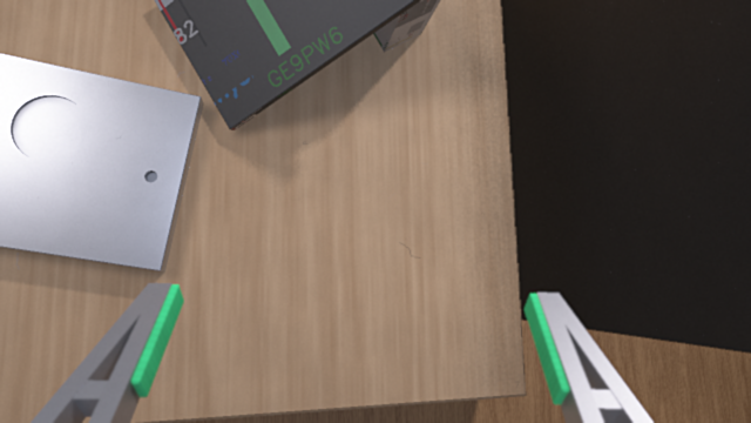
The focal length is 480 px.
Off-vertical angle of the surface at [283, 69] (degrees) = 63°
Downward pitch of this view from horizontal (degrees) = 76°
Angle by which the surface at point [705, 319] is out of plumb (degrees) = 0°
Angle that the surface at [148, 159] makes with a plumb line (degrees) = 90°
